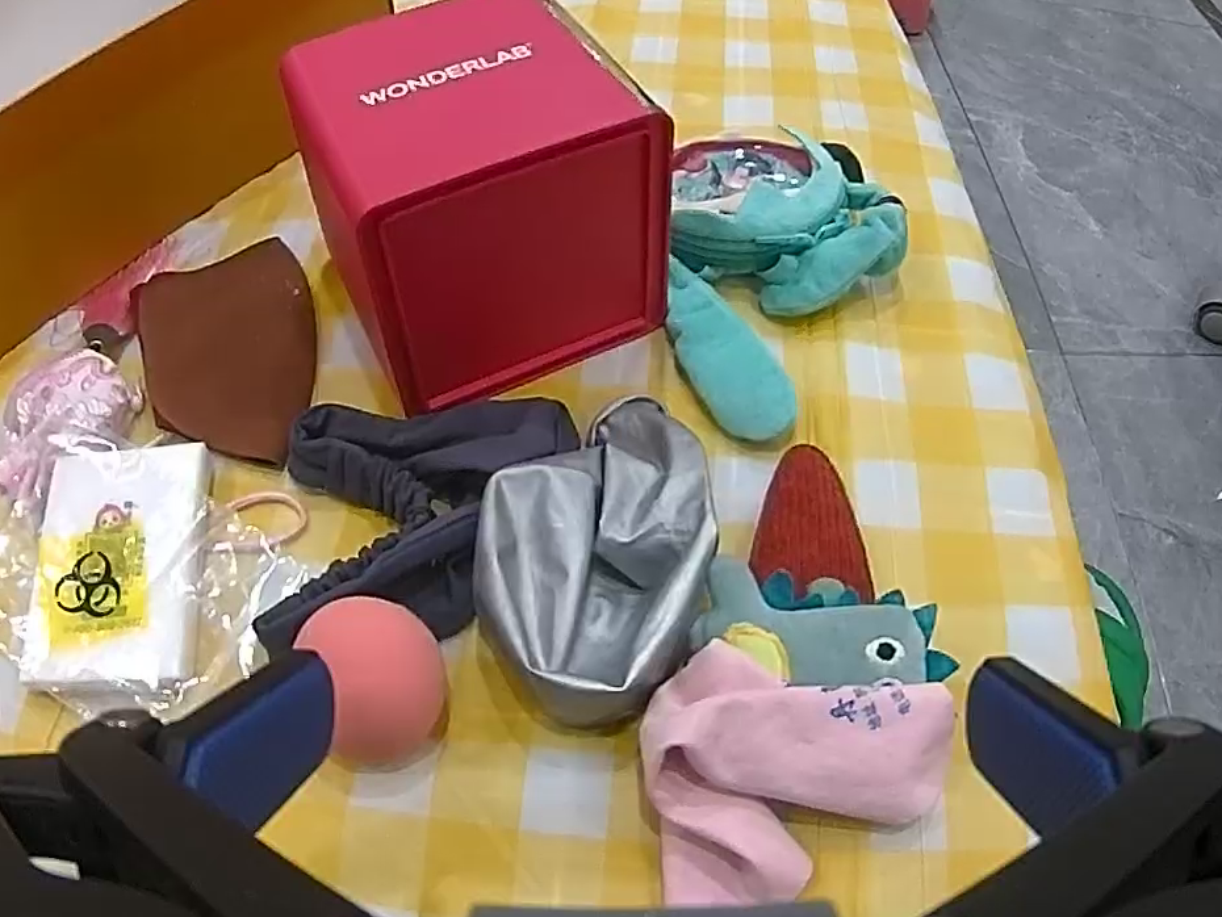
[INFO] the silver satin cloth at column 599, row 544 aperture needed: 8 cm
[INFO] depth to the silver satin cloth at column 599, row 544: 32 cm
[INFO] depth of the pink sponge ball at column 380, row 657: 28 cm
